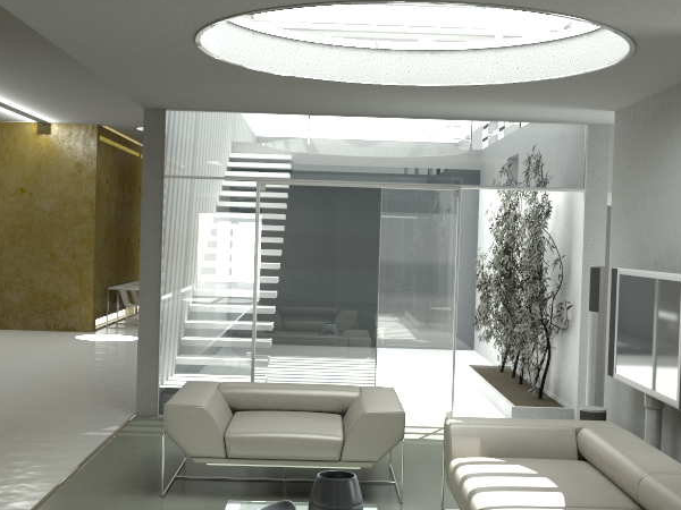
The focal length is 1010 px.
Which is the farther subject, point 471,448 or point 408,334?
point 408,334

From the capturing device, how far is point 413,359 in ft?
29.0

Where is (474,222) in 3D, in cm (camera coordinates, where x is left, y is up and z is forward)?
(-200, 48, 1501)

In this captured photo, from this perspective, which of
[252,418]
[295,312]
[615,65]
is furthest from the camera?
[295,312]

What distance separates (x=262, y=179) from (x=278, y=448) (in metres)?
3.27

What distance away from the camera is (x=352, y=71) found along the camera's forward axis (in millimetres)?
6933

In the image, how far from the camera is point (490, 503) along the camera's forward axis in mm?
4637

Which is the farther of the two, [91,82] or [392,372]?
[91,82]

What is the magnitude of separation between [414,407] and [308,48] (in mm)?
3535

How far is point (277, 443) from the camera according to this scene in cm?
610

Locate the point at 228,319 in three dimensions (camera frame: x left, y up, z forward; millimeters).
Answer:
(985, -565, 8858)

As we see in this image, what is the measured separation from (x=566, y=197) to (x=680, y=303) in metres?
3.85

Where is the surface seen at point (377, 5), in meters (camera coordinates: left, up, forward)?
(-0.21, 1.45, 5.84)

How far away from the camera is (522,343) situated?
963cm

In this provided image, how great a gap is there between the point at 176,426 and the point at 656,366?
9.70 feet

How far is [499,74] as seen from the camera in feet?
22.2

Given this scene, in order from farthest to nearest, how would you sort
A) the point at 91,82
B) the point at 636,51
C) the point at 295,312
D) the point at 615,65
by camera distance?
the point at 91,82, the point at 295,312, the point at 615,65, the point at 636,51

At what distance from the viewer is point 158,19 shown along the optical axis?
16.9 ft

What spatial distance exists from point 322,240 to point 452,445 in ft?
11.3

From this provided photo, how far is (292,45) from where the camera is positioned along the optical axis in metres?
6.72

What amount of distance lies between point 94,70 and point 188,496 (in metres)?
2.92

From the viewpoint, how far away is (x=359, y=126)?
348 inches

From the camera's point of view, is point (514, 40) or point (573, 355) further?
point (573, 355)
